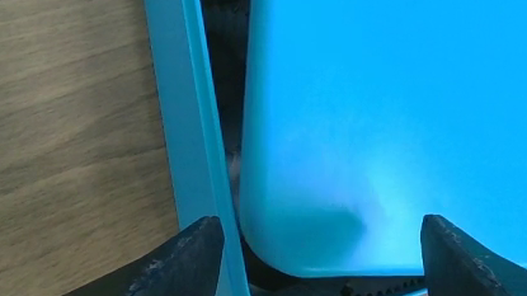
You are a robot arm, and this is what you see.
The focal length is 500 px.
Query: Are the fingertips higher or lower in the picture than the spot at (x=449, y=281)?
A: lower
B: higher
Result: B
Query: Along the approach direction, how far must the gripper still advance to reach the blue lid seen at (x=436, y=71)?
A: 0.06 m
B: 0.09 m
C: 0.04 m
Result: A
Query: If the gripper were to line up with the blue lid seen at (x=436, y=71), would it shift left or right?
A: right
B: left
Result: A
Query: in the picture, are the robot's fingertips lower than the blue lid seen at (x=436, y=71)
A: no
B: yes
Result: B
